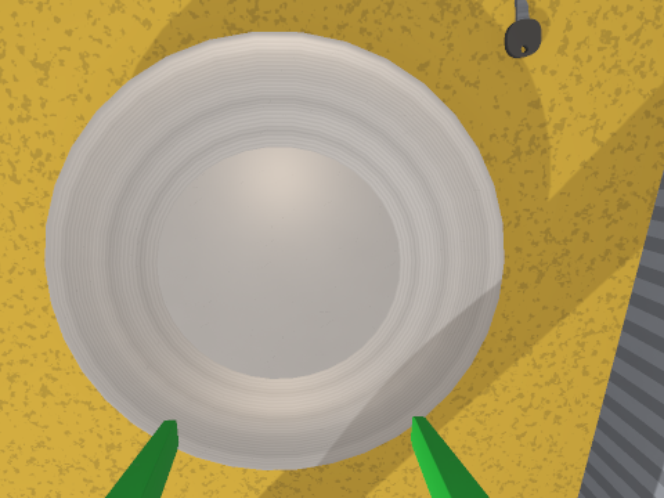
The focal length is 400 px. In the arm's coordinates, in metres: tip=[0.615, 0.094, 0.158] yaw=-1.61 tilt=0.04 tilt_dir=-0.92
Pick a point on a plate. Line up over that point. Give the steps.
Plate: at (274, 249)
Where the gripper would land: (287, 276)
Offset right in the picture ≈ -0.008 m
Offset up in the picture ≈ 0.018 m
Picture right, in the arm's axes = (cos(yaw), sin(yaw)) = (cos(-1.61), sin(-1.61)) = (-0.039, -0.999)
Picture up, in the arm's axes = (-sin(yaw), cos(yaw)) = (0.999, -0.039)
Move = offset right × picture right + offset up × picture up = -0.008 × (-0.039, -0.999) + 0.018 × (0.999, -0.039) = (0.018, 0.007) m
Goal = tip + move = (0.615, 0.094) + (0.018, 0.007) = (0.633, 0.101) m
Length of the move = √(0.018² + 0.007²) = 0.019 m
Lined up already (within 0.02 m)? 0.019 < 0.02, so yes
